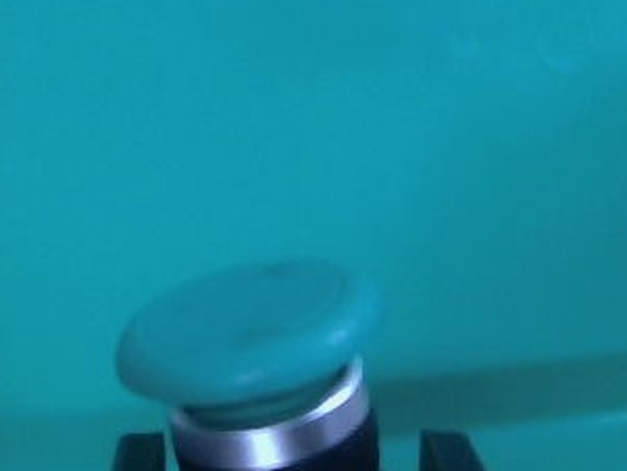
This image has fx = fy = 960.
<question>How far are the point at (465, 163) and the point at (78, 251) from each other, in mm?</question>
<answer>110 mm</answer>
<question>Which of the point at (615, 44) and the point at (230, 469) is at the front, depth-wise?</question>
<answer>The point at (230, 469)</answer>
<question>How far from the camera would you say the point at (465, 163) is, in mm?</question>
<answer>275 mm</answer>
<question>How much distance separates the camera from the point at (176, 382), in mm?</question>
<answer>139 mm</answer>
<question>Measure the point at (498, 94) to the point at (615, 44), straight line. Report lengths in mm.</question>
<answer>38 mm</answer>
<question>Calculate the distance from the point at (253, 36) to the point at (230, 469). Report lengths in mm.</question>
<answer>145 mm</answer>
